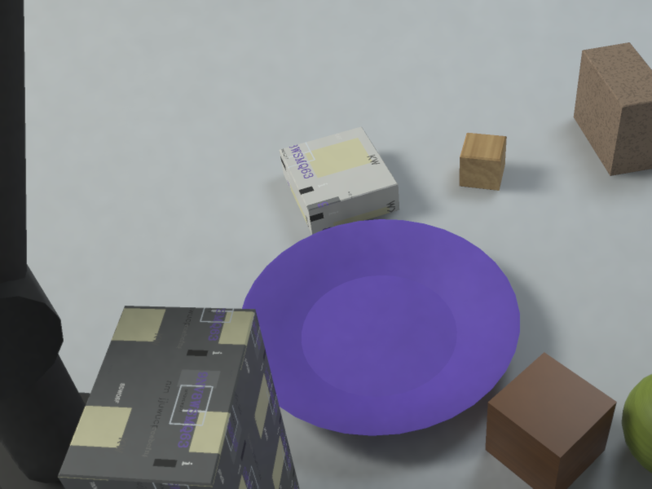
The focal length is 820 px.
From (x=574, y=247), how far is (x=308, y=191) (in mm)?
207

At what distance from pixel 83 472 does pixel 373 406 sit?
9.44 inches

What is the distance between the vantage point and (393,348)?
0.560m

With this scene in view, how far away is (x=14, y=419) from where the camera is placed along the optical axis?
0.432 m

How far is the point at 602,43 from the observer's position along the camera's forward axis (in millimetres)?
808

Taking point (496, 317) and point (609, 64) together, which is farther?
point (609, 64)

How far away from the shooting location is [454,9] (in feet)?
2.904

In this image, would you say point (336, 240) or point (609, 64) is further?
point (609, 64)

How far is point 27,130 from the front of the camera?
802 millimetres

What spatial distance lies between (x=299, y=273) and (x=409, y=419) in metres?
0.152

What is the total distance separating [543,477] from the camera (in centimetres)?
46.4

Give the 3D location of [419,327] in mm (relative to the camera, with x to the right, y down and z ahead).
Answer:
(65, 57, 571)

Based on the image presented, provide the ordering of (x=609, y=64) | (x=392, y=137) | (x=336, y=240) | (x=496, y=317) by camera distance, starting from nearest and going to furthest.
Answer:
(x=496, y=317) < (x=336, y=240) < (x=609, y=64) < (x=392, y=137)

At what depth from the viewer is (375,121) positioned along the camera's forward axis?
75.4 cm

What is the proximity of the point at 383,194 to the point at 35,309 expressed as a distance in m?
0.327

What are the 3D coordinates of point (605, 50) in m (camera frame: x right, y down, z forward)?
(0.230, -0.160, 0.676)

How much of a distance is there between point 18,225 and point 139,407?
10.5 cm

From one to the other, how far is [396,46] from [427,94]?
9.4cm

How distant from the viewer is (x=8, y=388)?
15.81 inches

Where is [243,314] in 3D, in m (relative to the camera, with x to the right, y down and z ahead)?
(-0.037, 0.032, 0.368)

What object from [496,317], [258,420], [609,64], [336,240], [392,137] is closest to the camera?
[258,420]

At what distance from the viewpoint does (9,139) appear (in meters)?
0.345

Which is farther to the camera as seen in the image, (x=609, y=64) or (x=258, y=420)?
(x=609, y=64)
